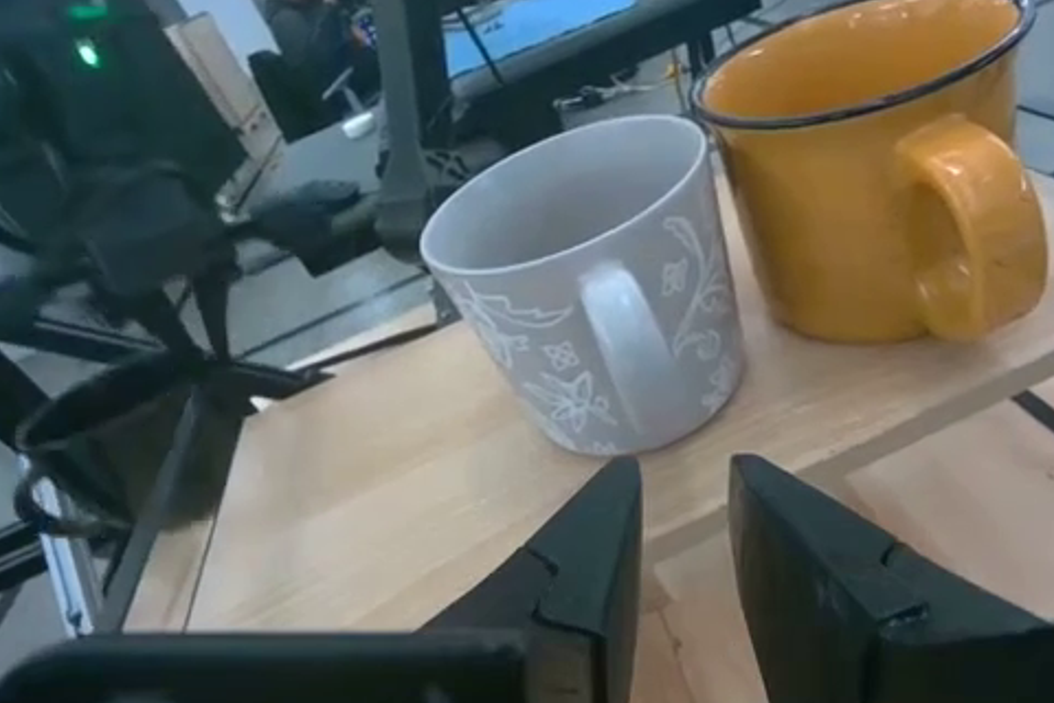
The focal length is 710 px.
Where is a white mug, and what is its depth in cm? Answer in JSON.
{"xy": [576, 258], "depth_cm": 19.7}
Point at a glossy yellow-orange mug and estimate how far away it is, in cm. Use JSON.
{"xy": [859, 108], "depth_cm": 20.0}
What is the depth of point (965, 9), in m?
0.246
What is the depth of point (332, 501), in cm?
29.9
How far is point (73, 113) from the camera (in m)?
0.349
